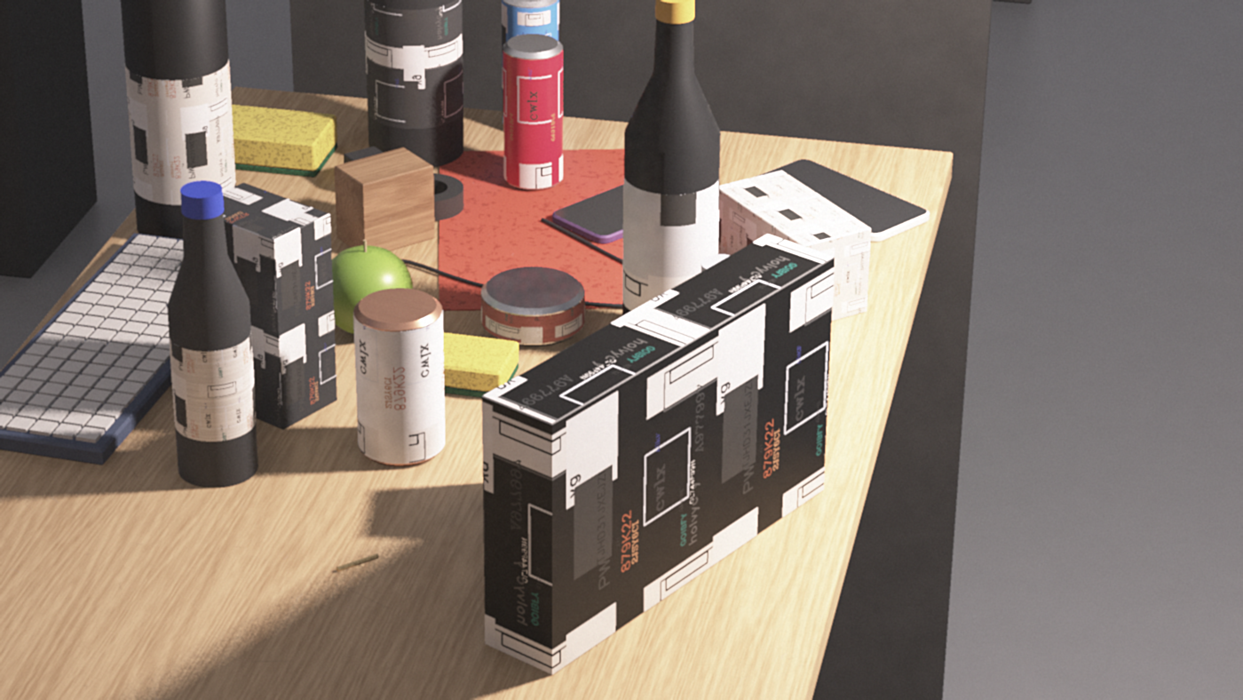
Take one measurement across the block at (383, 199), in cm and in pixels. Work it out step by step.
True span ~ 8.4 cm
Edges: (336, 201), (433, 197)
Span in pixels = sqrt((433 - 336)**2 + (201 - 197)**2) = 97 px
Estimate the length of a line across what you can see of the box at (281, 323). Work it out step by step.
True span ~ 17.9 cm
Edges: (275, 195), (287, 427)
Span in pixels = sqrt((287 - 275)**2 + (427 - 195)**2) = 232 px
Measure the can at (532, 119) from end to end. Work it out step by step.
True span ~ 14.1 cm
Edges: (532, 34), (532, 191)
Span in pixels = 191 - 34 = 157 px
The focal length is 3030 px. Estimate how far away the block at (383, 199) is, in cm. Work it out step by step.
Distance = focal length * true span / span in pixels = 3030 * 8.4 / 97 = 262.4 cm
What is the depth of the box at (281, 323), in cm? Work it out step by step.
Distance = focal length * true span / span in pixels = 3030 * 17.9 / 232 = 233.8 cm
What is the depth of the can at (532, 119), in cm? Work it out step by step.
Distance = focal length * true span / span in pixels = 3030 * 14.1 / 157 = 272.1 cm
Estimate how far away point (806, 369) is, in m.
2.185
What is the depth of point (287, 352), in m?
2.307
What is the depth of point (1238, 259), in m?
4.405
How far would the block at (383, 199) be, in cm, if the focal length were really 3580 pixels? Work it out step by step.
Distance = focal length * true span / span in pixels = 3580 * 8.4 / 97 = 310.0 cm
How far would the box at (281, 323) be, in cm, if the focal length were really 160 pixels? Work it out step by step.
Distance = focal length * true span / span in pixels = 160 * 17.9 / 232 = 12.3 cm
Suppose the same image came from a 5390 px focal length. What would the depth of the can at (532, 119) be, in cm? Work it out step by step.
Distance = focal length * true span / span in pixels = 5390 * 14.1 / 157 = 484.1 cm
